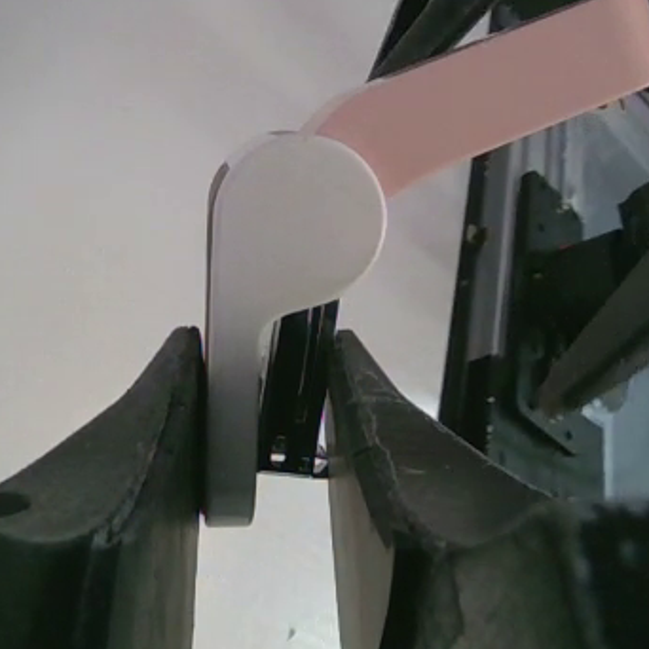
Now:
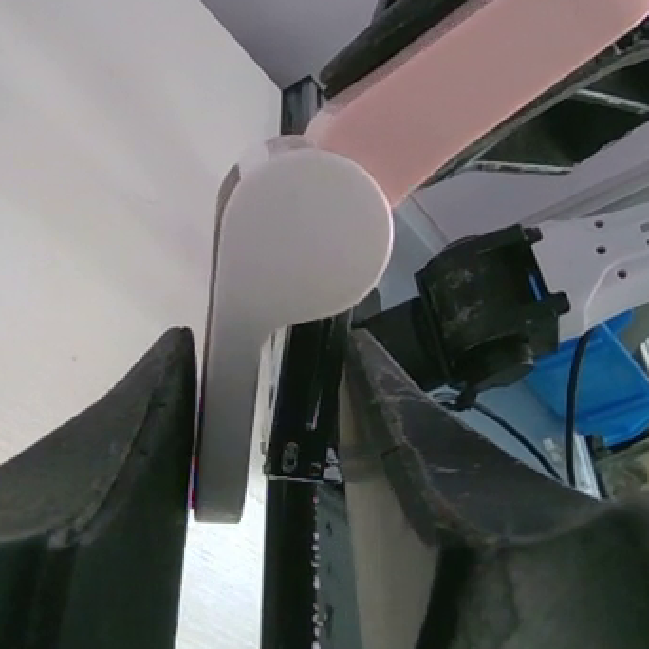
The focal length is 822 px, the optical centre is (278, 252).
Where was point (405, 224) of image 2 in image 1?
[619, 144]
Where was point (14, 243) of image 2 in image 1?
[198, 166]
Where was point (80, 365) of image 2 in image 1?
hidden
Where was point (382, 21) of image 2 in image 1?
moved
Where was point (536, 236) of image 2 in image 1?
out of view
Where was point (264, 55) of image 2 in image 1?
out of view
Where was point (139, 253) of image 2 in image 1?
hidden
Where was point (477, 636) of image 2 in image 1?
on the gripper
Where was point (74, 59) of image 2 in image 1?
out of view
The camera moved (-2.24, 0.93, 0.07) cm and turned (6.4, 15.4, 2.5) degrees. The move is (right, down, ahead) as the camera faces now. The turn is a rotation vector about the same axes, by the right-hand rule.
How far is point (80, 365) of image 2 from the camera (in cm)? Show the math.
Match in image 1: hidden, so can't triangulate
Depth: about 36.5 cm
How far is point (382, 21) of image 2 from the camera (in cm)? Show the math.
Match in image 1: it moved, so can't triangulate
Depth: about 13.7 cm
